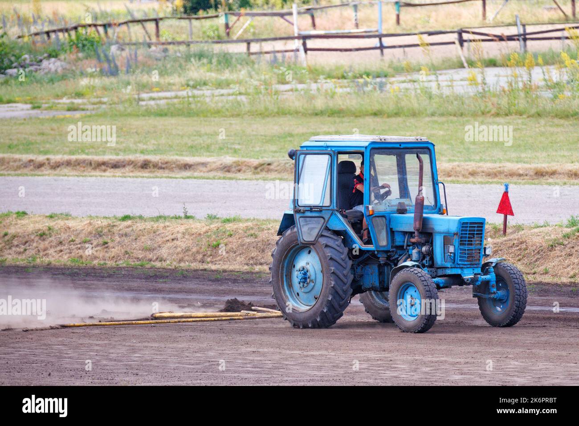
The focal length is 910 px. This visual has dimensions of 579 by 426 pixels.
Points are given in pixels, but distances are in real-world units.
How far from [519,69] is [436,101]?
3532 mm

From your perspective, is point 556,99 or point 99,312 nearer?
point 99,312

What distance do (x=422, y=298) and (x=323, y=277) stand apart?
1311 millimetres

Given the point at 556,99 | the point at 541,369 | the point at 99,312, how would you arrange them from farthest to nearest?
the point at 556,99
the point at 99,312
the point at 541,369

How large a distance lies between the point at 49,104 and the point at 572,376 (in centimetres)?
3137

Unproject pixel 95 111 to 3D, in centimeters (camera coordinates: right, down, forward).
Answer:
(-722, -380, 3388)

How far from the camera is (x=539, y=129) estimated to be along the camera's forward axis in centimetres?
2645

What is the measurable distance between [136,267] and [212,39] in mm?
31243

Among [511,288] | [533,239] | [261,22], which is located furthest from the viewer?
[261,22]

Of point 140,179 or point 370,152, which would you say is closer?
point 370,152

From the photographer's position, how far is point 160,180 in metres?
23.2

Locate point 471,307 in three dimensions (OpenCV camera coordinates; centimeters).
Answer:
(253, 132, 1262)

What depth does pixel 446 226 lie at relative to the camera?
33.4 feet

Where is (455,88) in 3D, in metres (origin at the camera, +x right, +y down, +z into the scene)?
(5.79, -4.34, 31.69)

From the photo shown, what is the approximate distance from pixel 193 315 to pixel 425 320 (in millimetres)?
3227

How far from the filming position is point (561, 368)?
323 inches

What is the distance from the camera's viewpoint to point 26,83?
40.4 meters

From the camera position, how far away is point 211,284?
48.1 ft

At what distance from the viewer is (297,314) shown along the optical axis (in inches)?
431

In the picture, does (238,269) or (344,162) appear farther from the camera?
(238,269)

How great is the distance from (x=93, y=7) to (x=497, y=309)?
64.9 m

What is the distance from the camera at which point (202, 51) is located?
40.7 meters

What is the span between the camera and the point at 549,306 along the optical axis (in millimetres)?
12367
